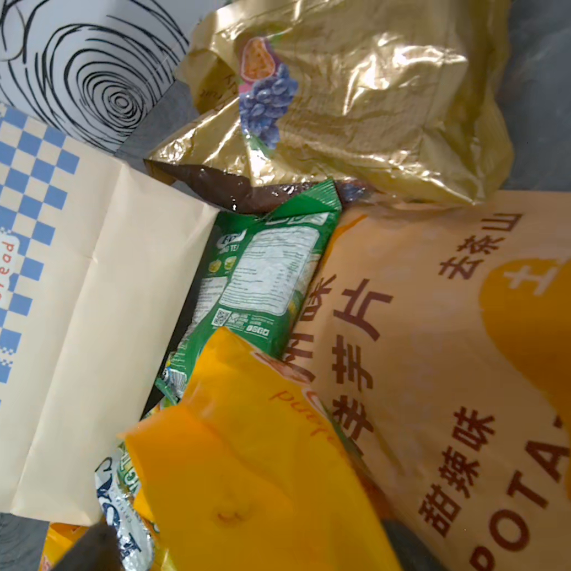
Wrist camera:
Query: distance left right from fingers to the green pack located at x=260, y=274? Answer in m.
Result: Right 0.013 metres
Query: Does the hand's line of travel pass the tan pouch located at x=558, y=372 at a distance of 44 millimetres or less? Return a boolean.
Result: False
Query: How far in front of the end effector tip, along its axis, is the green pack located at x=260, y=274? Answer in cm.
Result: 16.4 centimetres
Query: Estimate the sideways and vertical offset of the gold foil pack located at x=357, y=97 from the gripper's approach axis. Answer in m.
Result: Right 0.064 metres, up 0.102 metres
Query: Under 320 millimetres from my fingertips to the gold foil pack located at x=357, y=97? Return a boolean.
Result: True
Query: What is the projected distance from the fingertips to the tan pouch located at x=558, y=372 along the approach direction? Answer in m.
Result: 0.042 metres
